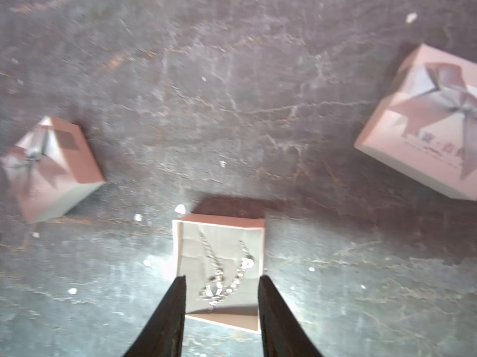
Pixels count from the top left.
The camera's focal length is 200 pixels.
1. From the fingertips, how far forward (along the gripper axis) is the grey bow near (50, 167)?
~111 millimetres
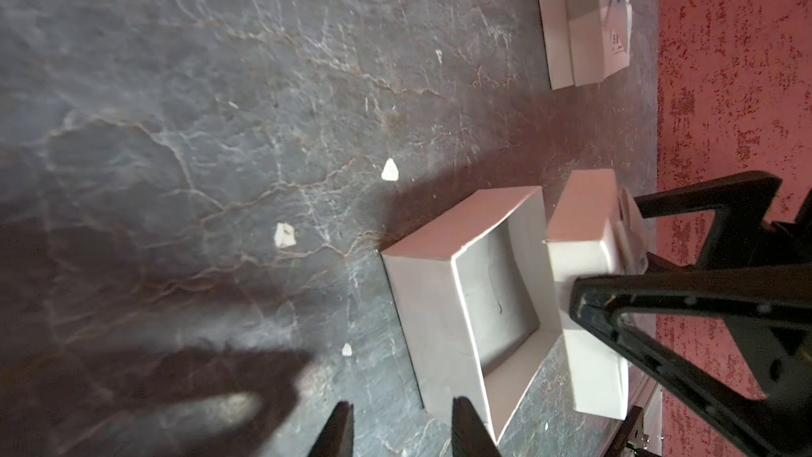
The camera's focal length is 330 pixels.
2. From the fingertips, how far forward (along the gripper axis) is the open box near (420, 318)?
~34 millimetres
